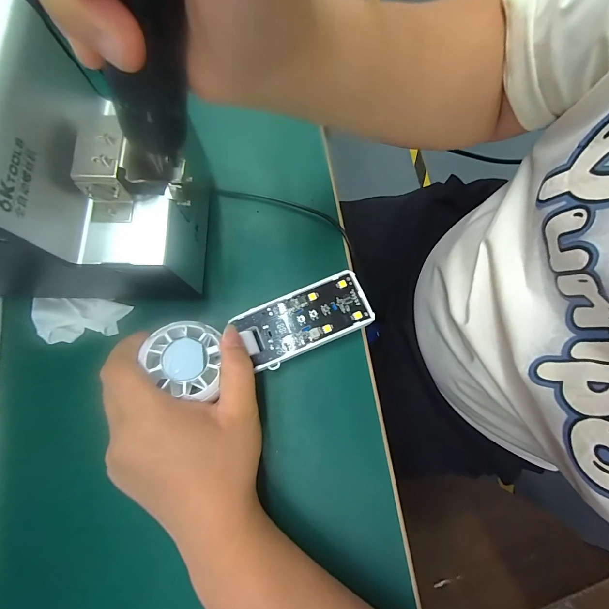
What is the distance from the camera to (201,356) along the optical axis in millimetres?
210

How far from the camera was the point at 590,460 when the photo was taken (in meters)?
0.192

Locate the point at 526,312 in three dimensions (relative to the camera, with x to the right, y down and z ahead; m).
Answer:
(0.178, 0.007, 0.257)

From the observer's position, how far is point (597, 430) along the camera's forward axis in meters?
0.188

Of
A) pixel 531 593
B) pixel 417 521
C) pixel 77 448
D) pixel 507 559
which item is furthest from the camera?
pixel 77 448

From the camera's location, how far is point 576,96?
214mm

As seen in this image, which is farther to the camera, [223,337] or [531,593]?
[531,593]

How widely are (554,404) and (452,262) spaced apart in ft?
0.547

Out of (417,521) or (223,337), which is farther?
(417,521)

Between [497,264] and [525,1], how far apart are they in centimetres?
18.1

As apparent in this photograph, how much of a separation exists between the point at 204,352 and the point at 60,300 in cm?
14.7

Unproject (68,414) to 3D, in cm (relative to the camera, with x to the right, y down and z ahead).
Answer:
(-56.1, 26.2, 76.2)

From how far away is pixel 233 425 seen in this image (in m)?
0.203

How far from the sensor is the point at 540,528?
1.652 feet

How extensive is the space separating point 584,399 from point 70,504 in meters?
0.822

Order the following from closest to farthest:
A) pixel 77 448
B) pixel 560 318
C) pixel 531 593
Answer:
pixel 560 318
pixel 531 593
pixel 77 448

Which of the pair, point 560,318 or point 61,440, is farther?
point 61,440

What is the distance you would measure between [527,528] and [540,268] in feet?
1.656

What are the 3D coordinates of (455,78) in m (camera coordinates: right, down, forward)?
(0.107, -0.161, 0.228)

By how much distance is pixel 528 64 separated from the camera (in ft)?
0.724

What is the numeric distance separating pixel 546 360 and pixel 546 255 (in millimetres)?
78

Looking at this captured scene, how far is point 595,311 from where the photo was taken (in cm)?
21.4

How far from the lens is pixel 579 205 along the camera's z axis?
7.94 inches
